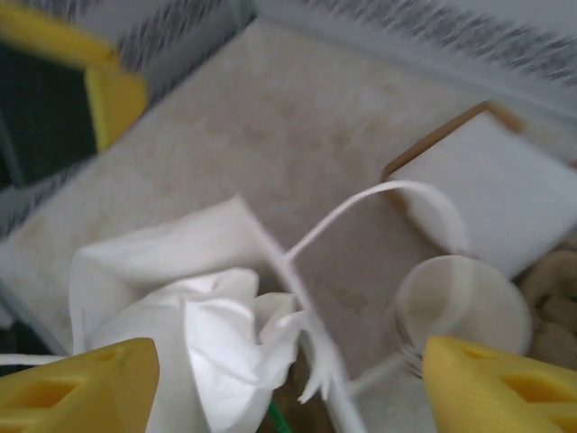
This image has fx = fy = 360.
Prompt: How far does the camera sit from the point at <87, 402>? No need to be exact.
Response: I'd estimate 6 centimetres.

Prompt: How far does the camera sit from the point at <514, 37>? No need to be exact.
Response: I'd estimate 54 centimetres.

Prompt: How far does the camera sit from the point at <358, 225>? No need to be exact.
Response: I'd estimate 51 centimetres.

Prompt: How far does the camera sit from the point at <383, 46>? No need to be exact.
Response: I'd estimate 69 centimetres.

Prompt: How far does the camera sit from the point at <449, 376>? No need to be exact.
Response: I'd estimate 8 centimetres.

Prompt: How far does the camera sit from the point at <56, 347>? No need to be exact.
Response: I'd estimate 48 centimetres.

